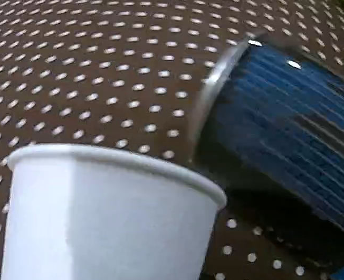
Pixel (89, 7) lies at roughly 20.4 centimeters from the camera.
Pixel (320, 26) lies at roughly 19.3 centimeters from the camera.
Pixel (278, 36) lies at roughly 18.6 centimeters from the camera.
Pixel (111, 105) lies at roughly 16.3 centimeters from the camera.
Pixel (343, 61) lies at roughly 17.8 centimeters from the camera.
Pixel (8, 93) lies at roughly 17.0 centimeters from the camera.
